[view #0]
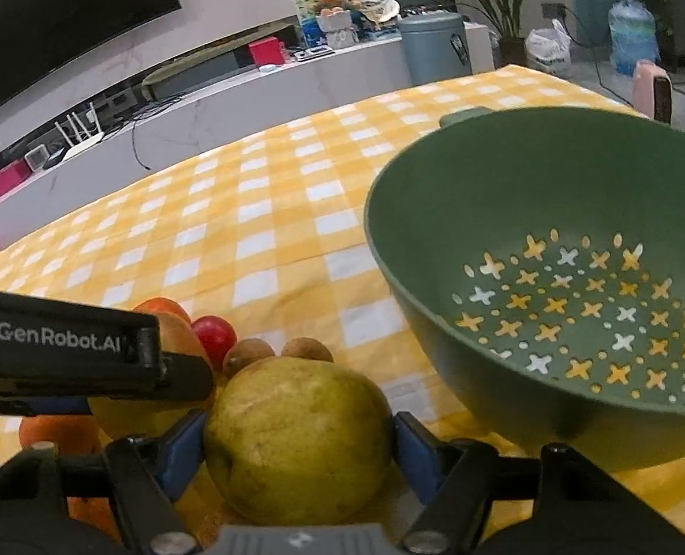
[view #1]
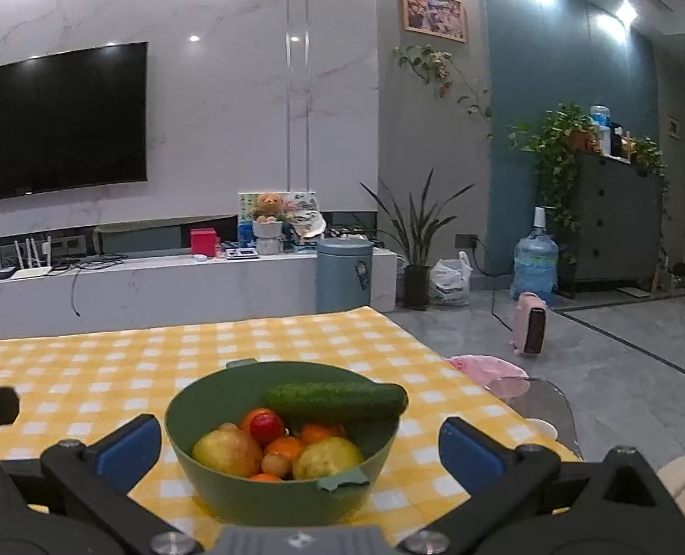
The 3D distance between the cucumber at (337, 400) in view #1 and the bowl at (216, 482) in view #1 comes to 129 mm.
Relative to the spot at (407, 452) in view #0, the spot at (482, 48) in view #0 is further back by 1511 mm.
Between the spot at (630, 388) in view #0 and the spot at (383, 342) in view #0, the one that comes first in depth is the spot at (630, 388) in view #0.
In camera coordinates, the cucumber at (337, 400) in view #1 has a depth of 357 mm.
